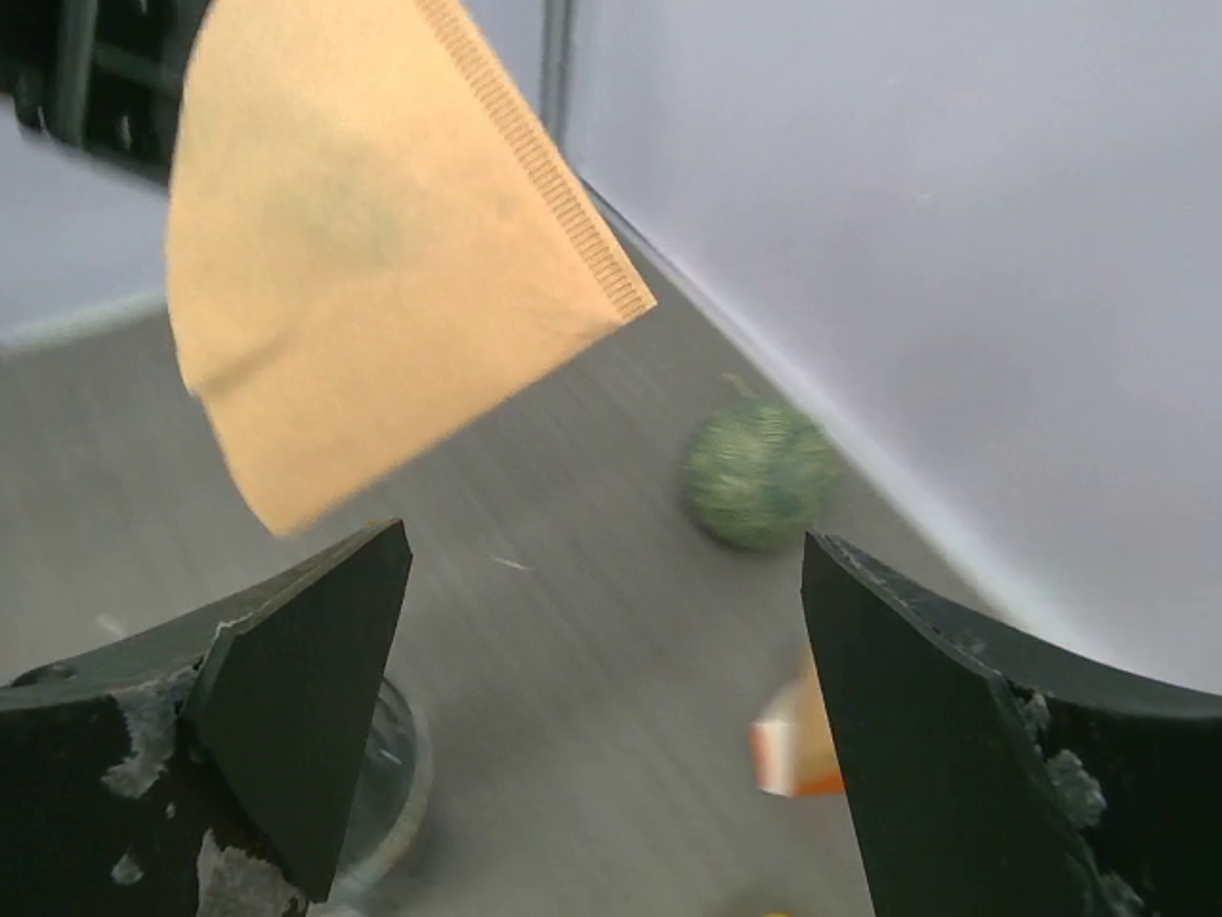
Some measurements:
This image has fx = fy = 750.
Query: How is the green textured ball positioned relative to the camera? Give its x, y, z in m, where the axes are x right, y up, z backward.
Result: (0.109, -0.004, -0.555)
